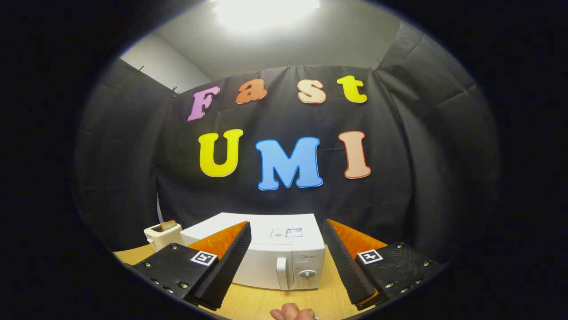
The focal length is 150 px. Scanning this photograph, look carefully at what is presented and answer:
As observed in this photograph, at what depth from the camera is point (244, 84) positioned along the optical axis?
854 millimetres

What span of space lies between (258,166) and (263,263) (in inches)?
22.21

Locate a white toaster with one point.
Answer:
[162, 235]

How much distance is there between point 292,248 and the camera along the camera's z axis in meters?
0.27

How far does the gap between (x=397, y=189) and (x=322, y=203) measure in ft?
1.41

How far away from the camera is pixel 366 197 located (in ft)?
2.20

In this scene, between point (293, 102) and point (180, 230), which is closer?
point (180, 230)

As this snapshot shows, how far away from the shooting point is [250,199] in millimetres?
744

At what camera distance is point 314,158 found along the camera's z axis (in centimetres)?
72.8

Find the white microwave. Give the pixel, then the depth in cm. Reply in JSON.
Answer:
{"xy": [266, 253], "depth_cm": 27.1}

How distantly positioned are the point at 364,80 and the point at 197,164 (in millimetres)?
1296

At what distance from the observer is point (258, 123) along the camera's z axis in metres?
0.79

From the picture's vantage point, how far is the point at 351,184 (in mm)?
693

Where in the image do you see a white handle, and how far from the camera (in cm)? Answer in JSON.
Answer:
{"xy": [282, 273], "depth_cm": 24.0}

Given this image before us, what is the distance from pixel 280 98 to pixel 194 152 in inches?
26.84

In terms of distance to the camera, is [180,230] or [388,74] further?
[388,74]

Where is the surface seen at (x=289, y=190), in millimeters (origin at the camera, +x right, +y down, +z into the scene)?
(6, 140, 726)

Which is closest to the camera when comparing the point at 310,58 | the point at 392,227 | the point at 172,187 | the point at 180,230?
the point at 180,230

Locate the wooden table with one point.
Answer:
[266,304]

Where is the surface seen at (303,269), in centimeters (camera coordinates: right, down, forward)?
(3.4, 27.4, 25.4)

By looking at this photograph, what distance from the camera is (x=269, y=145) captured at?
2.505 feet
